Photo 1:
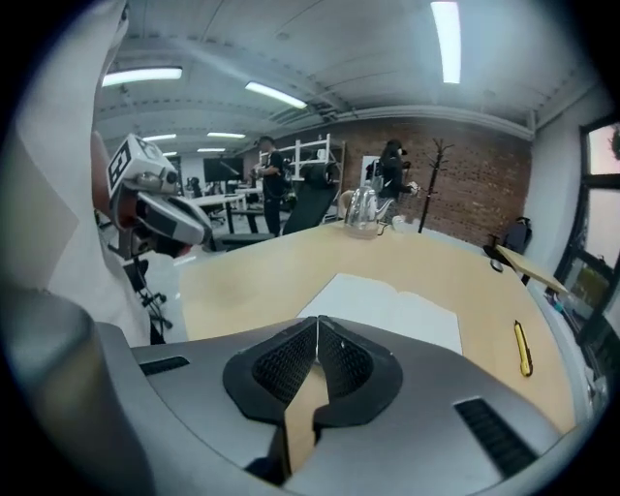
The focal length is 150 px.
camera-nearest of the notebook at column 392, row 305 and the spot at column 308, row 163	The notebook at column 392, row 305
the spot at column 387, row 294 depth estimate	1.0 feet
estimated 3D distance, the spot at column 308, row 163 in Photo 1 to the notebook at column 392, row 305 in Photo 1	12.7 feet
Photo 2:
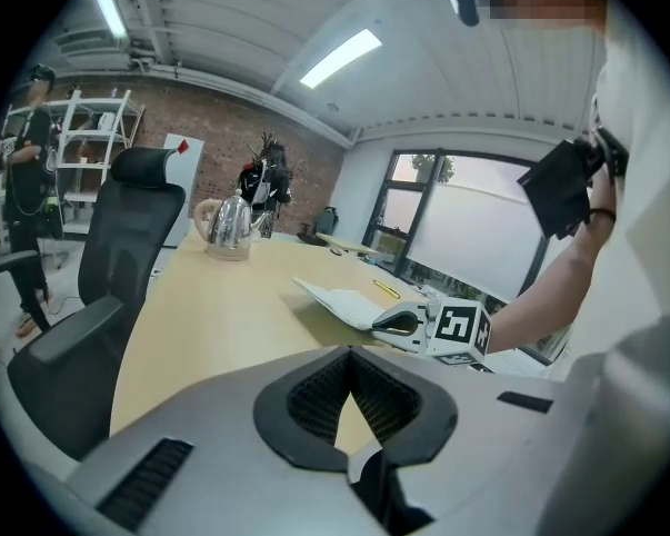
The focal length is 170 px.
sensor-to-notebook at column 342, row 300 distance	1.7 feet
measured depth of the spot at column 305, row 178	10.6 feet
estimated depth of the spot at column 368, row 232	10.1 feet
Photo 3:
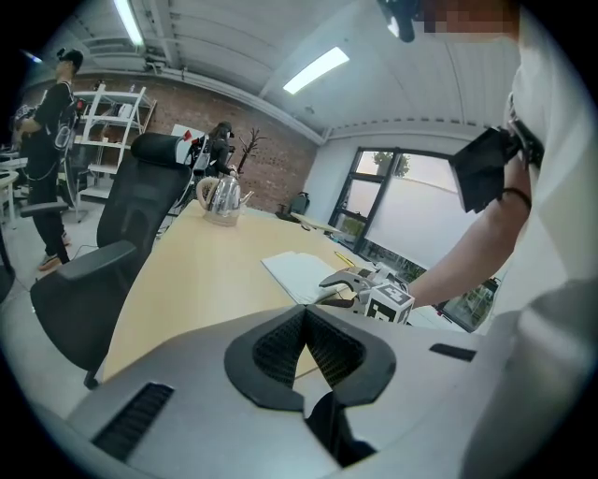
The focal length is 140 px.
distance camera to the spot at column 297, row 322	0.3 feet
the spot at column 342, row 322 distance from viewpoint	0.3 feet
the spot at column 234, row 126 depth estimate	7.9 feet
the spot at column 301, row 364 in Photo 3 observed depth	0.6 feet
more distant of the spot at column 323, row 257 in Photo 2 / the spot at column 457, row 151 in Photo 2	The spot at column 457, row 151 in Photo 2
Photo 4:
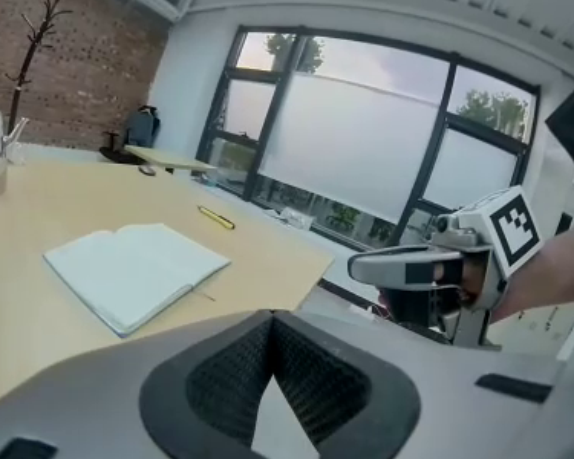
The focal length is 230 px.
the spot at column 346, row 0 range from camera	5.5 feet
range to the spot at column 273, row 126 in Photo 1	11.8 feet
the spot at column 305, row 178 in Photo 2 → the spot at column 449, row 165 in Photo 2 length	8.9 feet
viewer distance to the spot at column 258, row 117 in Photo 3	8.4 feet
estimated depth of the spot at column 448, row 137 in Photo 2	6.1 feet
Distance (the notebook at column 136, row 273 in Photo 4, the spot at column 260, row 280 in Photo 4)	0.8 feet
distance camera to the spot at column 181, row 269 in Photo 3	0.9 feet
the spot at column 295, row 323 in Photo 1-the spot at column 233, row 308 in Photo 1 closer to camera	The spot at column 295, row 323 in Photo 1
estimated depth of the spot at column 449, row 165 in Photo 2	6.5 feet
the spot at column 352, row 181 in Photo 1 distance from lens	11.1 feet
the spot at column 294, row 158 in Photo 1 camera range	11.7 feet
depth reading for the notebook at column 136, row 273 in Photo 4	1.1 feet
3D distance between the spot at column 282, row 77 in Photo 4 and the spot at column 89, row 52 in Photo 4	8.3 feet
